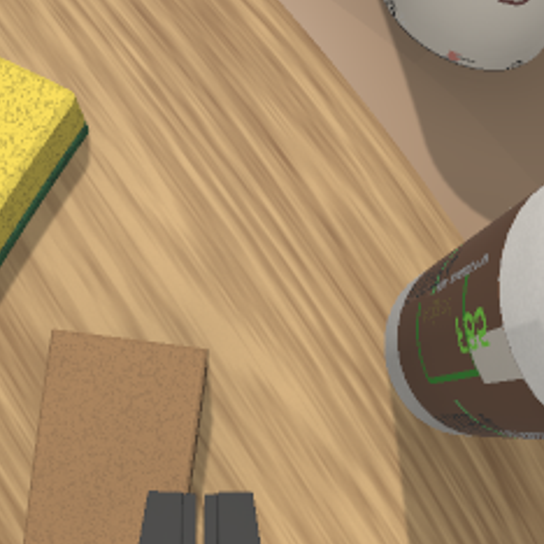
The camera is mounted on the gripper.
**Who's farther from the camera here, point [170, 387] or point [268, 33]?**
Point [268, 33]

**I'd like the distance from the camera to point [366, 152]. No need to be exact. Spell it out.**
Twenty-one centimetres

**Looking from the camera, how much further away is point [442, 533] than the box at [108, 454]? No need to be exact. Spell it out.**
Four centimetres

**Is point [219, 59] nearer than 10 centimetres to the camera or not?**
Nope

